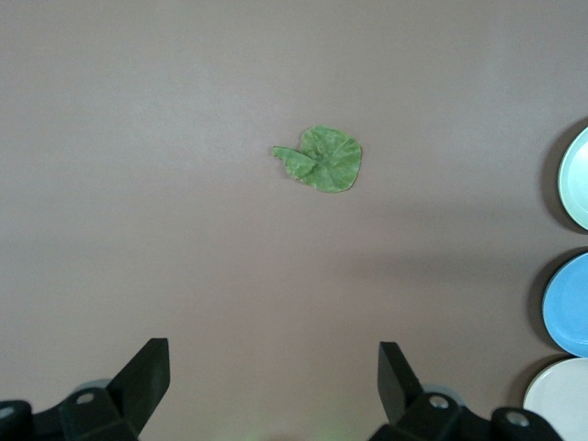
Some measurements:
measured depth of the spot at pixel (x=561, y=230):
59.8 centimeters
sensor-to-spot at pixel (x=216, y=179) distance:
61.2 centimeters
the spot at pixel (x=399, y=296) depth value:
63.2 centimeters
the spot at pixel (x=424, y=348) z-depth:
64.7 centimeters
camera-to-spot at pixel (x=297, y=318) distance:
64.8 centimeters
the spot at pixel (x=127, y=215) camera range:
63.1 centimeters
